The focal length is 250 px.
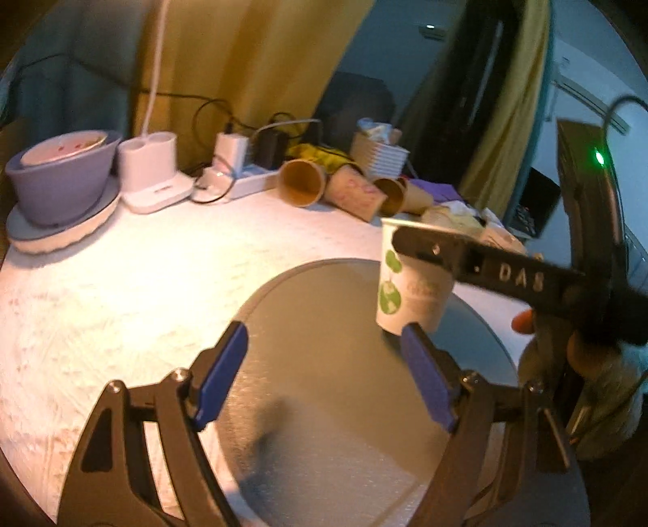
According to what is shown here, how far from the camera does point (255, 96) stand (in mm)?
320

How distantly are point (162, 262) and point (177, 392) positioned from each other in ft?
0.564

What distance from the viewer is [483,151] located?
868 millimetres

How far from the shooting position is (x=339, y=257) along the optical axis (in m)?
0.295

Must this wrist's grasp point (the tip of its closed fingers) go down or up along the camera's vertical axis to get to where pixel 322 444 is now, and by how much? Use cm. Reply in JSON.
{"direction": "down", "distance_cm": 7.6}

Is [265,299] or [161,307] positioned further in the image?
[265,299]

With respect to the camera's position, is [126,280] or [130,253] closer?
[126,280]

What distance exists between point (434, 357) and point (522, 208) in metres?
1.859

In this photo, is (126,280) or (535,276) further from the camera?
(126,280)

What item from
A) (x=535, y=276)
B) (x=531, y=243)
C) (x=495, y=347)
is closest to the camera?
(x=535, y=276)

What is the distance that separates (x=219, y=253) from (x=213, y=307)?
0.073m

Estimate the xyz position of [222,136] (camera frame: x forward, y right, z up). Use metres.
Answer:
(0.308, -0.145, 0.182)

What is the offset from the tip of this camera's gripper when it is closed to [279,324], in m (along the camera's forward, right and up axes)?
(0.057, -0.033, -0.014)

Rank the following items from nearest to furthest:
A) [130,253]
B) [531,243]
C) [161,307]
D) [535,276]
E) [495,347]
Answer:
1. [535,276]
2. [161,307]
3. [130,253]
4. [495,347]
5. [531,243]

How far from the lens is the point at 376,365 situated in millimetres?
182

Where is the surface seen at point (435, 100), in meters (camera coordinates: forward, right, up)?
(0.915, 0.548, 0.778)

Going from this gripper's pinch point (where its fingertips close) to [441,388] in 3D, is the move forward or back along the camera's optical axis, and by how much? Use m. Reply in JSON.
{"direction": "back", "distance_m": 0.059}

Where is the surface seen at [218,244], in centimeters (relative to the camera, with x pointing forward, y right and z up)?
(24.5, -10.9, 1.9)

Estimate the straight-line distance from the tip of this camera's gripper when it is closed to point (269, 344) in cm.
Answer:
6.0

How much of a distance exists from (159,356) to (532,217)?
79.02 inches

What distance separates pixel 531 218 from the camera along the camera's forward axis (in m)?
1.271

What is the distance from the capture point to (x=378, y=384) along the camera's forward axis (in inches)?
6.63

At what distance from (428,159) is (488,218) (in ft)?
2.084

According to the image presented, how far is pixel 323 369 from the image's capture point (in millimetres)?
167

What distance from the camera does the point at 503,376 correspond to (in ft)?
0.655

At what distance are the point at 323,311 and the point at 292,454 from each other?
0.124m

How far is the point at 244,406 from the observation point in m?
0.127
